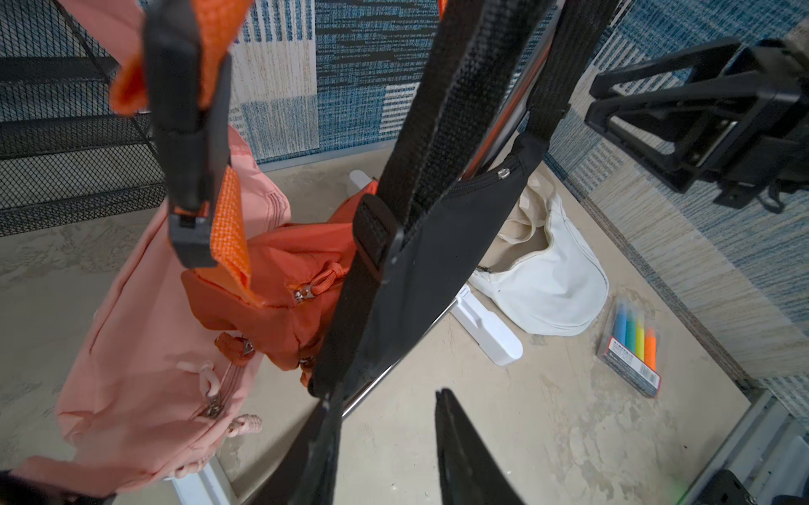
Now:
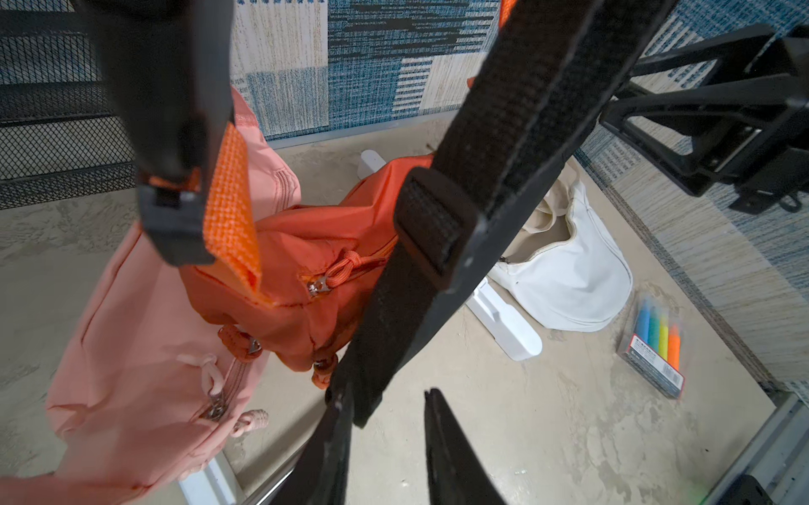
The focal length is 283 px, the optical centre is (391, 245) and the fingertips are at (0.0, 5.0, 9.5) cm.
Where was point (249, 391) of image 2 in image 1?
[243, 392]
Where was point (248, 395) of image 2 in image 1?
[242, 395]
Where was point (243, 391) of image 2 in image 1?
[238, 391]
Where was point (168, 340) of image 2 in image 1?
[169, 350]
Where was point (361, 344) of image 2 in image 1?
[333, 337]
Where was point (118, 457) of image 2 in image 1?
[125, 449]
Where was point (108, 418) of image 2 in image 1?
[115, 418]
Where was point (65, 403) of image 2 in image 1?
[73, 410]
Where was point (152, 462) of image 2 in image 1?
[156, 453]
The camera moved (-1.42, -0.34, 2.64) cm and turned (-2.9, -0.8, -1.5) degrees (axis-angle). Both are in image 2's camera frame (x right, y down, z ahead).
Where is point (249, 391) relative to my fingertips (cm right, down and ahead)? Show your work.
Match in image 1: (243, 392)
Lens distortion: small
Without the rotation = (243, 392) rotated by (2.9, 0.8, 1.5) degrees = (248, 370)
Parallax in y = 370 - 391 = -21 px
Pixels from centre = 370 - 245 = 125 px
Depth = (focal length · move down - pixels from centre · move ahead) / parallax = (283 · (-0.34) - 125 · 2.64) / (-21) = (-96.22 - 330) / (-21) = -426.22 / (-21) = 20.3 cm
Right of the camera ≈ -10.2 cm
Down from the camera ≈ 9.8 cm
From the fingertips = (right, down, depth) - fingertips = (-10.2, 9.8, 20.3) - (0.0, 5.0, 9.5) = (-10.2, 4.8, 10.8) cm
Would the fingertips close on that exact spot? no
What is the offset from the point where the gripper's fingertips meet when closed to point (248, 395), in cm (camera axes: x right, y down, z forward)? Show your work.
Match in image 1: (242, 395)
Lens distortion: small
Without the rotation = (242, 395) rotated by (2.9, 0.8, 1.5) degrees = (247, 372)
Parallax in y = 372 - 395 = -23 px
Pixels from centre = 372 - 245 = 127 px
Depth = (focal length · move down - pixels from centre · move ahead) / parallax = (283 · (-0.34) - 127 · 2.64) / (-23) = (-96.22 - 335.28) / (-23) = -431.5 / (-23) = 18.8 cm
Right of the camera ≈ -9.5 cm
Down from the camera ≈ 9.3 cm
From the fingertips = (right, down, depth) - fingertips = (-9.5, 9.3, 18.8) - (0.0, 5.0, 9.5) = (-9.5, 4.3, 9.3) cm
Would the fingertips close on that exact spot? no
